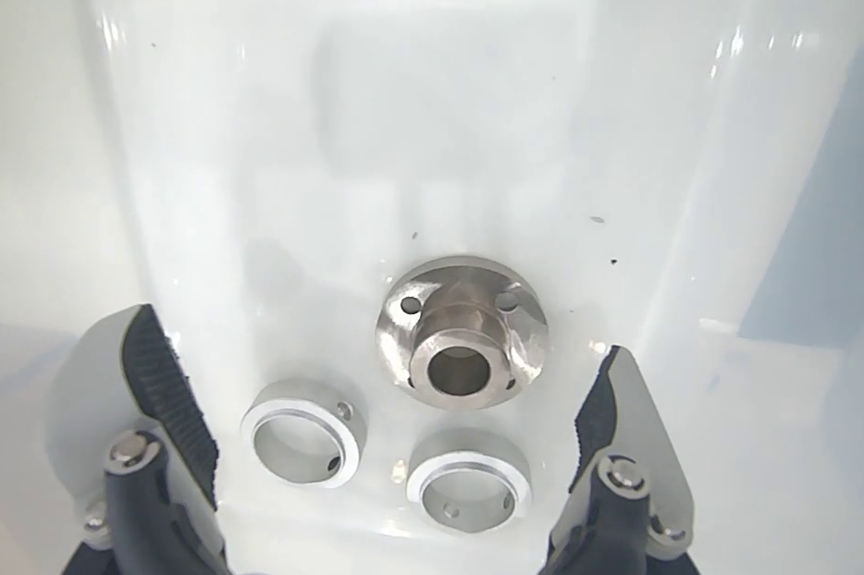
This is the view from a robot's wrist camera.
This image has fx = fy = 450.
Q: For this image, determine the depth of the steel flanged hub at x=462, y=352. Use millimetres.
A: About 133 millimetres
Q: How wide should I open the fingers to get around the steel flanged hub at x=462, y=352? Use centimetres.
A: About 5.3 centimetres
